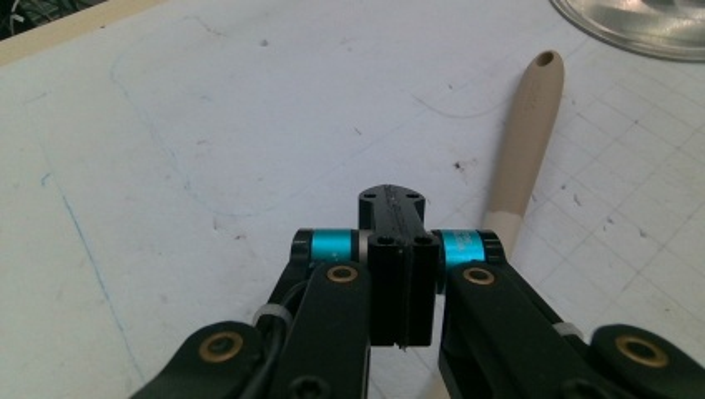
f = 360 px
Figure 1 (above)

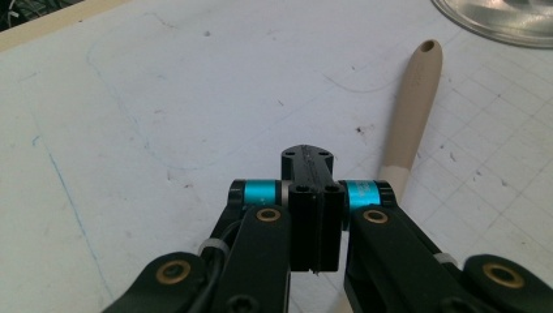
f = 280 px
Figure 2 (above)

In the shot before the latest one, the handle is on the right.
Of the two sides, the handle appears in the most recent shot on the right.
